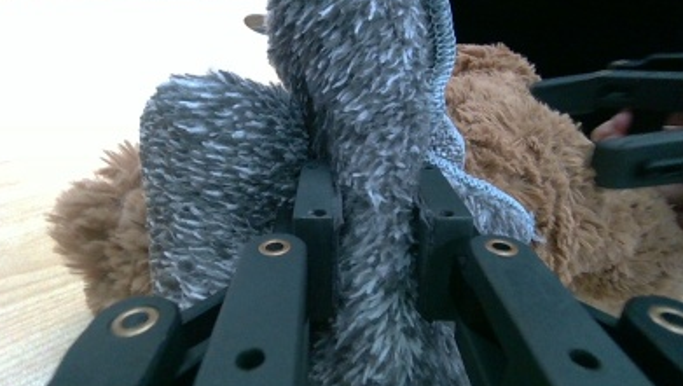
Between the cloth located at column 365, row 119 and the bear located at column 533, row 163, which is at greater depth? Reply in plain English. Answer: The bear lies farther out.
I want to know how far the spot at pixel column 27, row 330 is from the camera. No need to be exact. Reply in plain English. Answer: 16 cm.
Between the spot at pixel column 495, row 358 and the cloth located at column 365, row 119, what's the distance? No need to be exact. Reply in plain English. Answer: It comes to 6 cm.
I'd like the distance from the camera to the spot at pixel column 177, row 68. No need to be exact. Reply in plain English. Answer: Estimated at 32 cm.
